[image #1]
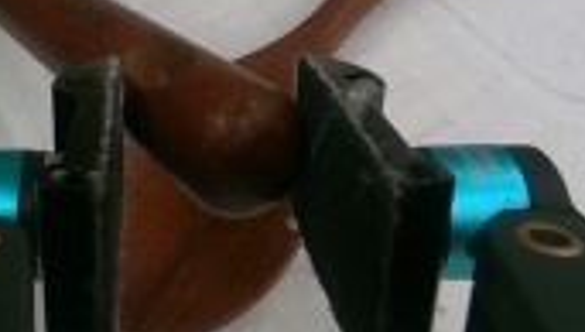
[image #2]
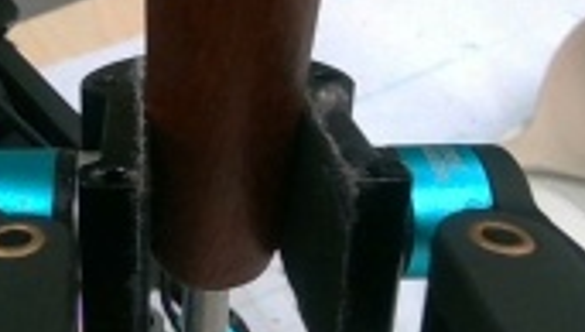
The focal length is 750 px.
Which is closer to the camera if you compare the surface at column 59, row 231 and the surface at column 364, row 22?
surface at column 59, row 231
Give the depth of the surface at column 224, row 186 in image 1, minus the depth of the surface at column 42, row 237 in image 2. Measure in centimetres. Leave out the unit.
3.0
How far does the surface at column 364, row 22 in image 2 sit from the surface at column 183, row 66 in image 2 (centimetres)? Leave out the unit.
42.2
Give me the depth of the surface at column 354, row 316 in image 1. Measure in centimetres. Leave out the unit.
8.9
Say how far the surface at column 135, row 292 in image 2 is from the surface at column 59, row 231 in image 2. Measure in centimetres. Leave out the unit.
1.6
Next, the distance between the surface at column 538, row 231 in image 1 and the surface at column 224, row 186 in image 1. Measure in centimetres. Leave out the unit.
3.7
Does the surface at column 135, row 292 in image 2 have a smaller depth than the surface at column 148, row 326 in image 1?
Yes.
